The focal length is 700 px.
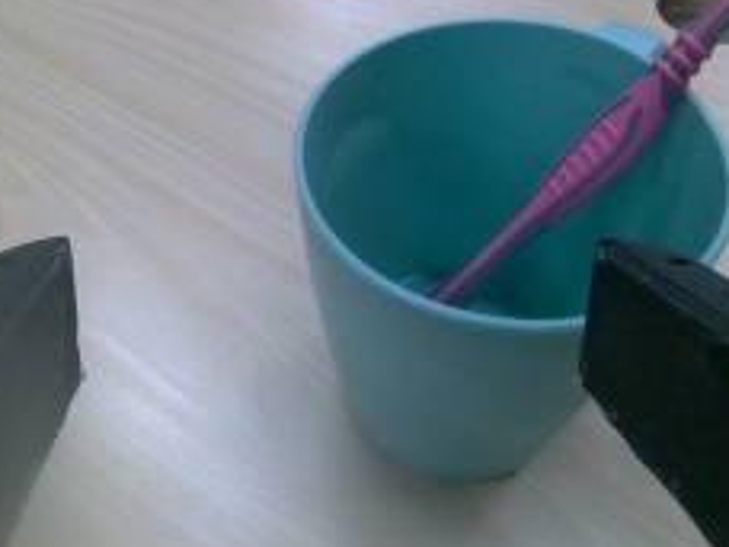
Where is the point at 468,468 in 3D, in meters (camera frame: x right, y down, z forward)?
(0.027, 0.052, 0.196)

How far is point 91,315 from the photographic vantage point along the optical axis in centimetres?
23.9

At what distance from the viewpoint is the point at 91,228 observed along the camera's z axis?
261 millimetres

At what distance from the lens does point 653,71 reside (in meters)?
0.151

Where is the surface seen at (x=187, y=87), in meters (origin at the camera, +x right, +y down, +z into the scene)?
(-0.082, -0.086, 0.311)

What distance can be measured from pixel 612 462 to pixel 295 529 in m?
0.093

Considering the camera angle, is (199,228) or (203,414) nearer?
(203,414)

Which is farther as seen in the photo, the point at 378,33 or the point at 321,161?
the point at 378,33

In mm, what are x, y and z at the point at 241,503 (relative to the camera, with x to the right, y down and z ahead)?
(-36, 67, 203)

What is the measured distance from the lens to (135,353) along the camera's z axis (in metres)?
0.230

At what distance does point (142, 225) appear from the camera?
26.2 centimetres

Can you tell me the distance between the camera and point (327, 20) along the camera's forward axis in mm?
340

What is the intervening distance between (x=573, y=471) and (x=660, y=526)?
2.5cm

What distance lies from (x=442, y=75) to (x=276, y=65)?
6.35 inches

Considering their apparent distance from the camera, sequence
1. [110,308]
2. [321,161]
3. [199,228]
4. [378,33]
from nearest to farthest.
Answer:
[321,161], [110,308], [199,228], [378,33]

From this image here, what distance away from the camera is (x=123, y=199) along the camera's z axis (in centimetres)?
27.0

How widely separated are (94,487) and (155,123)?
0.528ft

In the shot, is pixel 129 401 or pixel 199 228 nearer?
pixel 129 401

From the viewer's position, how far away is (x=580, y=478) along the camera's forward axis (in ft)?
0.694

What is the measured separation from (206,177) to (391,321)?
0.553 ft

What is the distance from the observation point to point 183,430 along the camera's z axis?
8.47 inches

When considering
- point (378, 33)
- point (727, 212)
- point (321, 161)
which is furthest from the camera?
point (378, 33)
